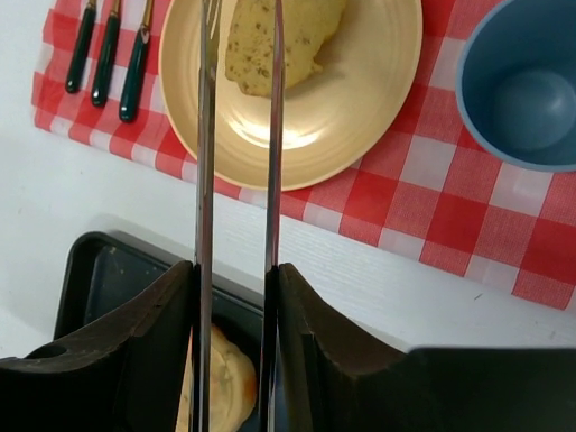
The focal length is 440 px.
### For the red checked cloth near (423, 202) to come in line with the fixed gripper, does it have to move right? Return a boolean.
False

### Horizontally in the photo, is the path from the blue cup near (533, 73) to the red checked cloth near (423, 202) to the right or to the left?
Left.

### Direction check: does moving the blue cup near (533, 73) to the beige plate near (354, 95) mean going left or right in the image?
Left.

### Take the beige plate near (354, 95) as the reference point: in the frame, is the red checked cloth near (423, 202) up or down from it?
Down.

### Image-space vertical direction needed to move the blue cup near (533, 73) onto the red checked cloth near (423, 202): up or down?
Down.

